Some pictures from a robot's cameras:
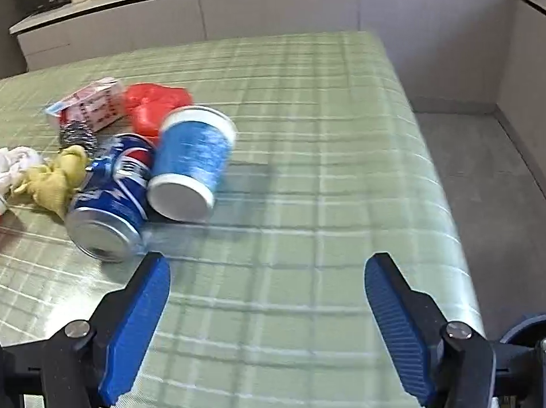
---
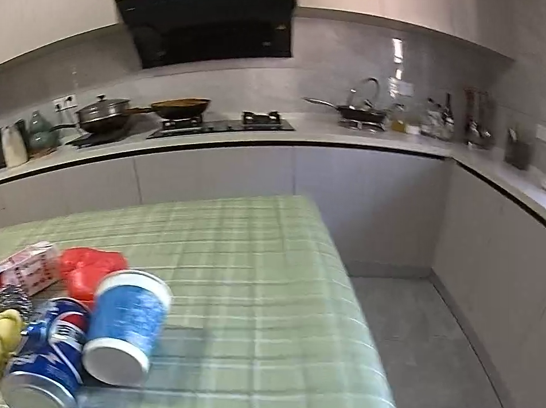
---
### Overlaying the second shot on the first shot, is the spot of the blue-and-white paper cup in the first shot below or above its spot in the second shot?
Above.

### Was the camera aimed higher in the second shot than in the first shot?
Yes.

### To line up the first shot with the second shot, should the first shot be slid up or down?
Down.

